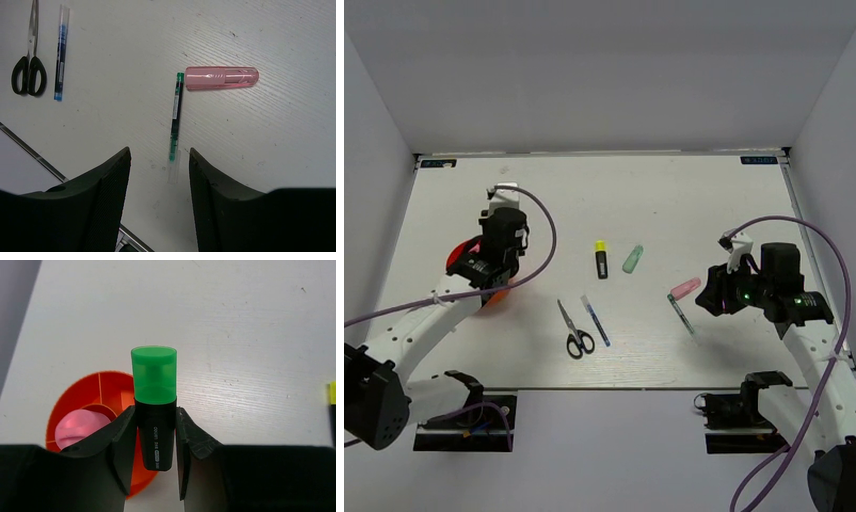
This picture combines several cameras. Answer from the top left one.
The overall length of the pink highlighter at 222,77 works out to 9 centimetres.
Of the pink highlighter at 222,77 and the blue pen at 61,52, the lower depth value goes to the pink highlighter.
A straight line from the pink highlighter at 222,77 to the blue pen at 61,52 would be 24 centimetres long.
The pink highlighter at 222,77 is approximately 3 centimetres in width.
